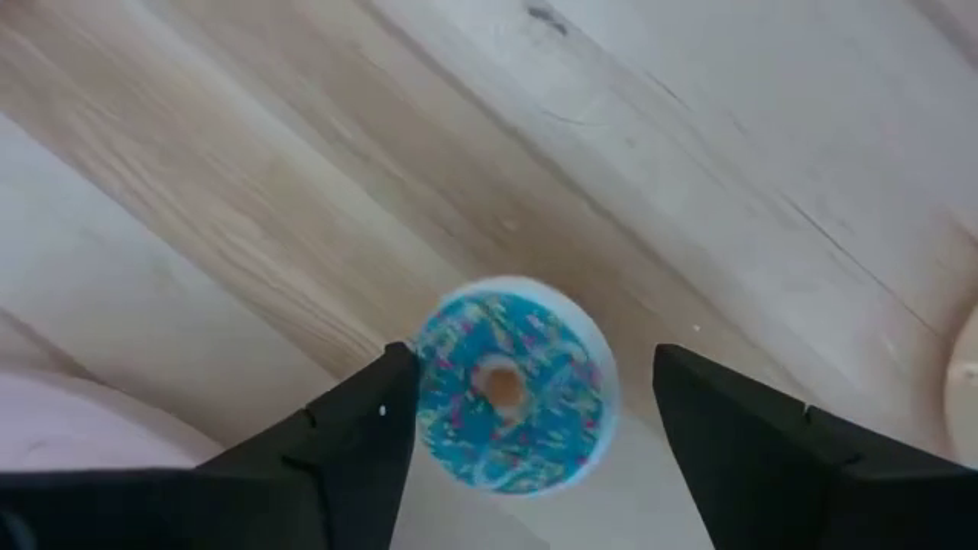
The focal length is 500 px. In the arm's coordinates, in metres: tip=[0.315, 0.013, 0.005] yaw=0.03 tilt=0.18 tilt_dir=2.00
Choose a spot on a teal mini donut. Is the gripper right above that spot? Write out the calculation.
Teal mini donut: at (511, 385)
Where the gripper would land: (539, 362)
Offset right in the image ≈ -0.005 m
Offset up in the image ≈ -0.002 m
Image right, in the arm's axes = (cos(yaw), sin(yaw)) = (cos(0.03), sin(0.03)) = (1.000, 0.030)
Image up, in the arm's axes = (-sin(yaw), cos(yaw)) = (-0.030, 1.000)
Move = offset right × image right + offset up × image up = -0.005 × (1.000, 0.030) + (-0.002) × (-0.030, 1.000) = (-0.005, -0.002) m
Goal = tip + move = (0.315, 0.013) + (-0.005, -0.002) = (0.310, 0.011) m
Distance to move = √((-0.005)² + (-0.002)²) = 0.005 m
Lined up (within 0.02 m)? 0.005 < 0.02, so yes
